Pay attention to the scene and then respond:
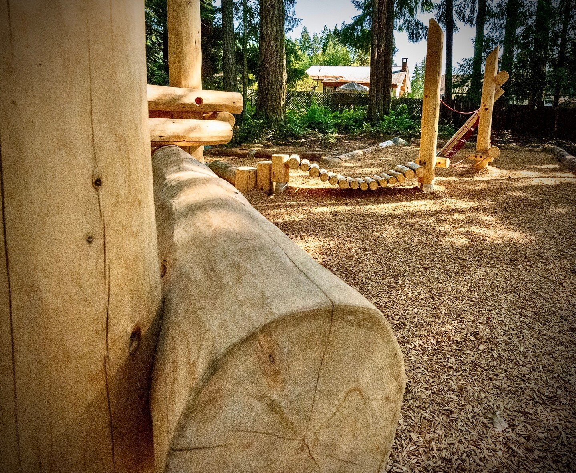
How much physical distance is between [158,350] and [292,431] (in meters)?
0.47

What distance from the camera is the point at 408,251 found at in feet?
12.9

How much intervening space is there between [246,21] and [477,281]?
652 inches

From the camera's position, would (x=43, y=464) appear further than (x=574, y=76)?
No

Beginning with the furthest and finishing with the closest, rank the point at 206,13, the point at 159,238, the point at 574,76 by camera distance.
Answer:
1. the point at 206,13
2. the point at 574,76
3. the point at 159,238

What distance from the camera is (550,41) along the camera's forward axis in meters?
12.5

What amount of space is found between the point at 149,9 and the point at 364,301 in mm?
14029

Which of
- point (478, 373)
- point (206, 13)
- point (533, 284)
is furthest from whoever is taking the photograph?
point (206, 13)

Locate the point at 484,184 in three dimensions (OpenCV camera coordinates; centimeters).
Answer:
(357, -94, 692)

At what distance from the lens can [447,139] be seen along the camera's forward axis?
12.2 metres

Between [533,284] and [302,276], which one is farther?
[533,284]

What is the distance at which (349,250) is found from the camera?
3932 millimetres

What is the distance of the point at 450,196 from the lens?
6148mm

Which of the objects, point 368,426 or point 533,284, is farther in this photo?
point 533,284

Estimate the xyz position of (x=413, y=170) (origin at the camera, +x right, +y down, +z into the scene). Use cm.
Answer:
(199, -104, 604)

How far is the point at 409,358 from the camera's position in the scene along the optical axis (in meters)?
2.30

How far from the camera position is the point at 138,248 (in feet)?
3.52

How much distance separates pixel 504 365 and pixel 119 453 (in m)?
2.09

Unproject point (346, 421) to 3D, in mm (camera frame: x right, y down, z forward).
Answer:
(155, 491, 1015)

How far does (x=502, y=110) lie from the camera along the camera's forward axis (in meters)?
14.0

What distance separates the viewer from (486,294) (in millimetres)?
3014

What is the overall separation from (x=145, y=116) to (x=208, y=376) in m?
0.72

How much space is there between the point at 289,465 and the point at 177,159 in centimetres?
249
